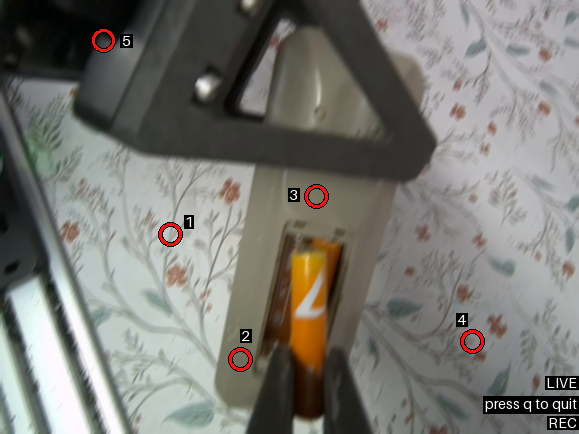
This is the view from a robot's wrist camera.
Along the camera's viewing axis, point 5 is 69 mm out.
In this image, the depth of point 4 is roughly 276 mm.
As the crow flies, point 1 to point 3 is 210 mm.
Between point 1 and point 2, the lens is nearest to point 2.
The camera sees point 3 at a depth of 103 mm.
